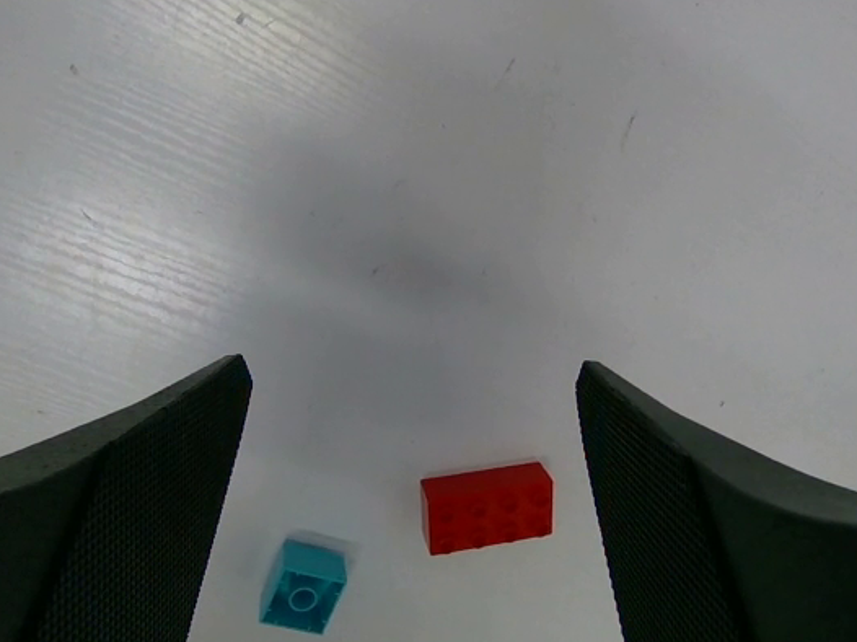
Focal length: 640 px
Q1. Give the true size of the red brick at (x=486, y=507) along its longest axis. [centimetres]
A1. 6.5 cm

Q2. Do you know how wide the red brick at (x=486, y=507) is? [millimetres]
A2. 37 mm

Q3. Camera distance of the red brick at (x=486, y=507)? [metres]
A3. 0.308 m

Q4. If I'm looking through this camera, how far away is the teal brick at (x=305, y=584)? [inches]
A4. 11.6 in

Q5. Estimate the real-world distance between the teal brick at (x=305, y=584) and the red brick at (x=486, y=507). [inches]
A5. 3.6 in

